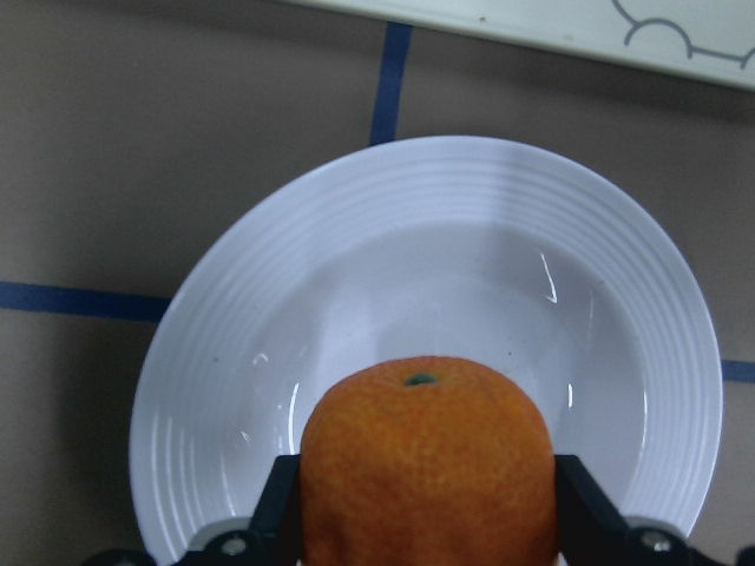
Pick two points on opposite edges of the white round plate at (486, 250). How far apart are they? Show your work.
Real span ≈ 20.8 cm
Edges: (145, 359), (711, 325)
Apparent span = sqrt((711 - 145)^2 + (359 - 325)^2) = 567 px
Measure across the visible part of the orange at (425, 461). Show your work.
Real span ≈ 6.6 cm
Edges: (301, 461), (553, 461)
Apparent span = 553 - 301 = 252 px
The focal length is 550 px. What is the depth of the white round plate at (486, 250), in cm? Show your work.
Depth = focal length * real span / apparent span = 550 * 20.8 / 567 = 20.2 cm
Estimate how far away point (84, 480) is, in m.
0.21
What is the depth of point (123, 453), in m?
0.21
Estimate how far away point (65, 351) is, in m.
0.21
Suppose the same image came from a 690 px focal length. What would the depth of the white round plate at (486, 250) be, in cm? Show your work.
Depth = focal length * real span / apparent span = 690 * 20.8 / 567 = 25.3 cm
